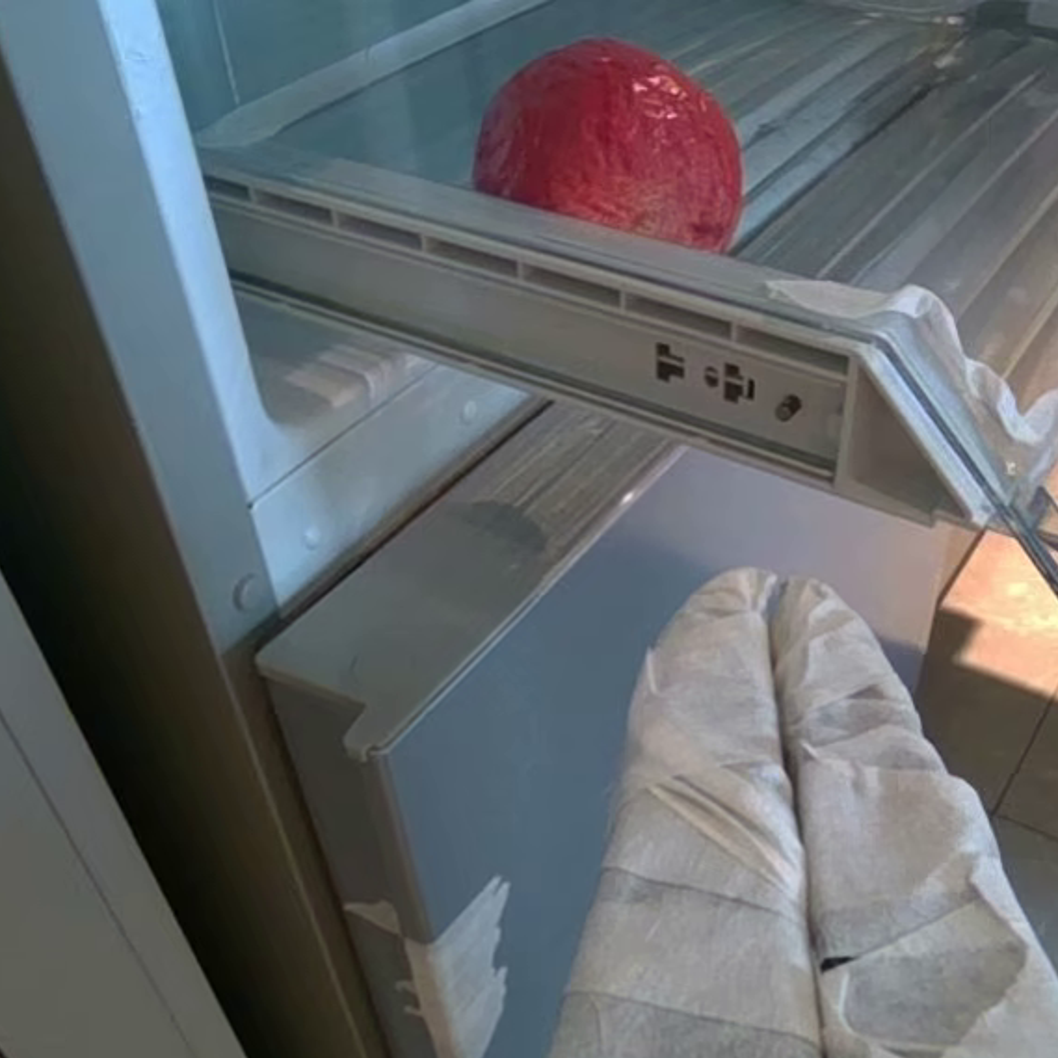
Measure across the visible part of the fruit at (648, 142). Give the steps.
Actual span ≈ 7.1 cm
Opposite edges: (491, 102), (742, 167)
Span in pixels = √((742 - 491)² + (167 - 102)²) = 259 px
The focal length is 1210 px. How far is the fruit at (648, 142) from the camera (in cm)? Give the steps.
Distance from the camera = focal length × actual span / span in pixels = 1210 × 7.1 / 259 = 33.2 cm
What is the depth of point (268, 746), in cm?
36.4
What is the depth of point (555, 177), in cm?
31.3
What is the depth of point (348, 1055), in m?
0.479
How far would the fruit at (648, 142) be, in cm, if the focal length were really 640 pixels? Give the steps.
Distance from the camera = focal length × actual span / span in pixels = 640 × 7.1 / 259 = 17.5 cm
